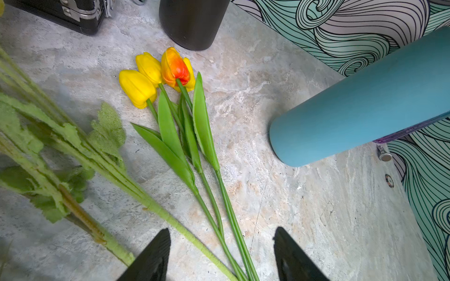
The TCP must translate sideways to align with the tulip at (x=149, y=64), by 9.6cm left.
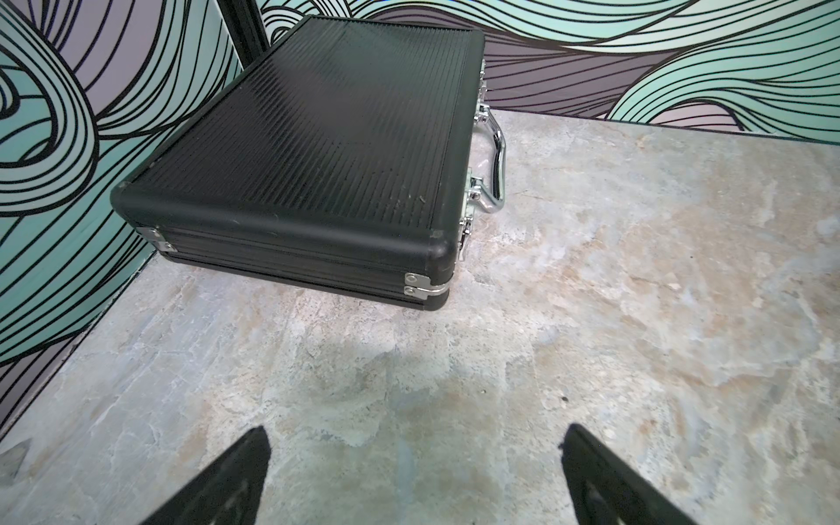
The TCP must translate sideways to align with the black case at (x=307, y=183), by 6.9cm left.
